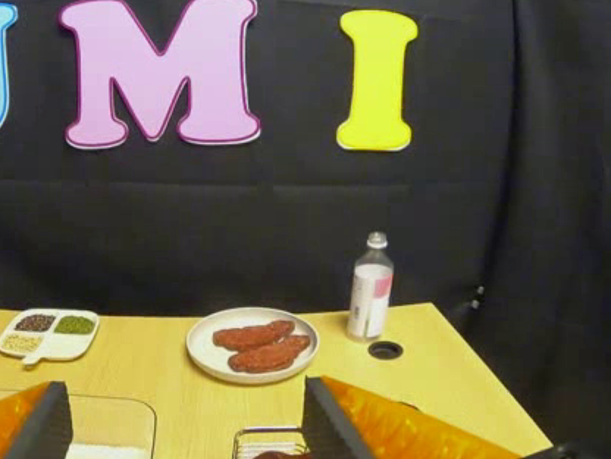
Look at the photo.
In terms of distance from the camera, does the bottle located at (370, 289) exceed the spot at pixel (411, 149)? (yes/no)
no

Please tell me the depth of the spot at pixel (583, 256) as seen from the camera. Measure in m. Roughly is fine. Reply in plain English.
Approximately 0.88 m.

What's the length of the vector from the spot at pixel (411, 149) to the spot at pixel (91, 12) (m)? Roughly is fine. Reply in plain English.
Around 0.71 m.

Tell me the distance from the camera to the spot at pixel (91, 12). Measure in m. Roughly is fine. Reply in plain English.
I'd say 0.70 m.

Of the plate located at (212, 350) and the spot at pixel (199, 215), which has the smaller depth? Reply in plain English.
The plate located at (212, 350), it seems.

